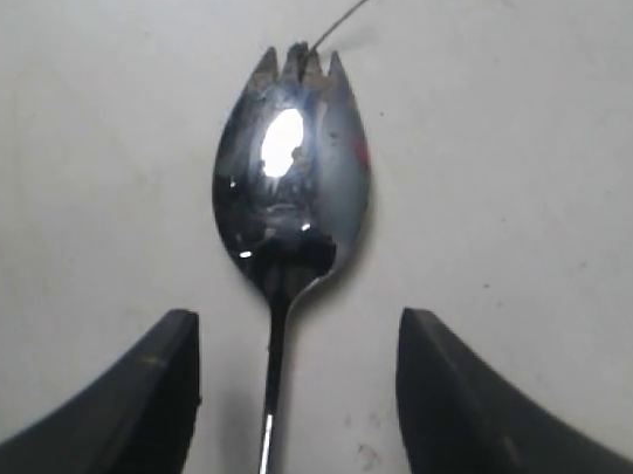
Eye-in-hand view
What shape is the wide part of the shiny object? Oval, with pointed tips at one end
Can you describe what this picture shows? A shiny metal spork lies on a pale surface, with two dark gripper fingers at the bottom of the view.
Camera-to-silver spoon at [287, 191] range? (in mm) 138 mm
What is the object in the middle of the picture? A metal spork
